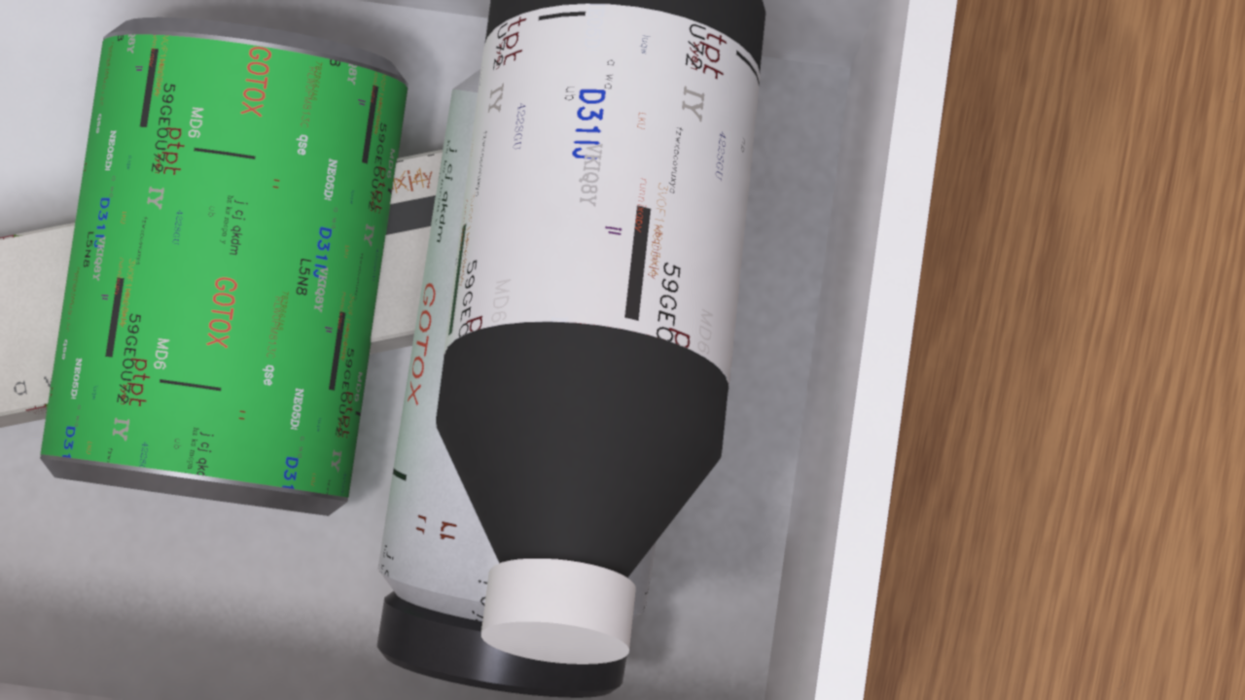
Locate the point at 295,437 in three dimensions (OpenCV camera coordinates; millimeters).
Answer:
(-76, 20, 792)

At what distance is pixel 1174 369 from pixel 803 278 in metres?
0.096

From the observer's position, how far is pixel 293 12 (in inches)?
34.00

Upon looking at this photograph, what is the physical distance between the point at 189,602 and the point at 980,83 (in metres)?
0.238

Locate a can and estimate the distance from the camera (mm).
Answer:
(225, 264), 786 mm

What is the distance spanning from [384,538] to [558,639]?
115 mm

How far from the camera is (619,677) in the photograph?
79.1 cm

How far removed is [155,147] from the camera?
79.1 cm

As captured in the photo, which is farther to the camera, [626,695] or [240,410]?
[626,695]

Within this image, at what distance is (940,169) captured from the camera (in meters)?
0.864

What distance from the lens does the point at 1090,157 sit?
864mm

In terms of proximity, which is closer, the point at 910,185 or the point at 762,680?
the point at 910,185

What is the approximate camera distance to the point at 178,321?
0.785 metres

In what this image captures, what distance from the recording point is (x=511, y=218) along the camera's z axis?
69.4 centimetres

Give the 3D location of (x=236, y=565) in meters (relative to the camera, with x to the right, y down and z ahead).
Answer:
(-0.096, 0.054, 0.855)

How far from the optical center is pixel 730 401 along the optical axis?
0.857 metres

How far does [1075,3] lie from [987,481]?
123 millimetres

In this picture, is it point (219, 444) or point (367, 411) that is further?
point (367, 411)
